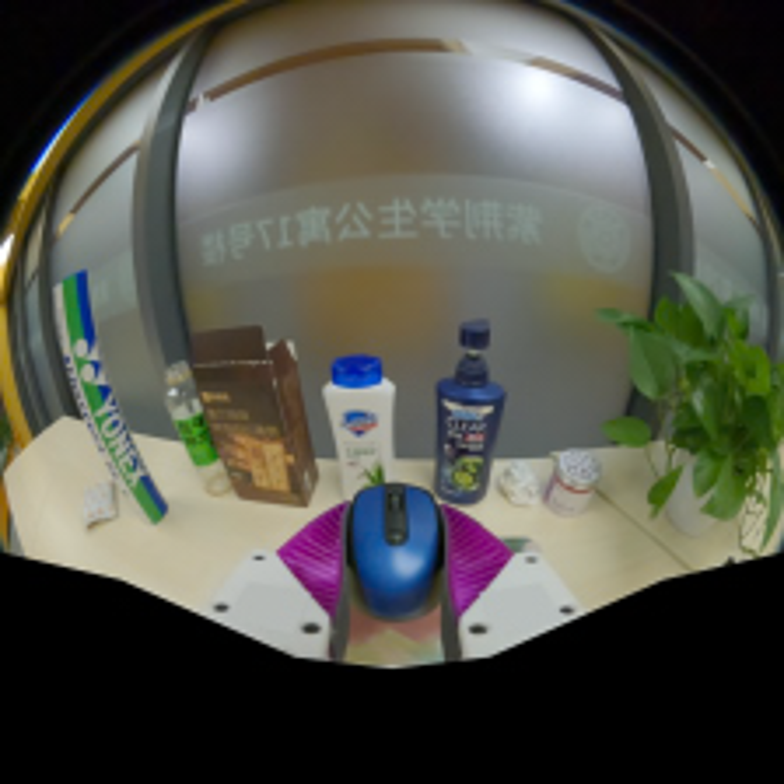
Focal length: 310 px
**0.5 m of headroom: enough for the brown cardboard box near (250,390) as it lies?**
yes

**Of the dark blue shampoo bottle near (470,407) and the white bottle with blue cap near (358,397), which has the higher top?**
the dark blue shampoo bottle

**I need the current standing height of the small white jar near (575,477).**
approximately 0.071 m

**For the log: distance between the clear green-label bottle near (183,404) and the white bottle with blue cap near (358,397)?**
approximately 0.246 m

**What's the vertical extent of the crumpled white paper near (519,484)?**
approximately 0.039 m

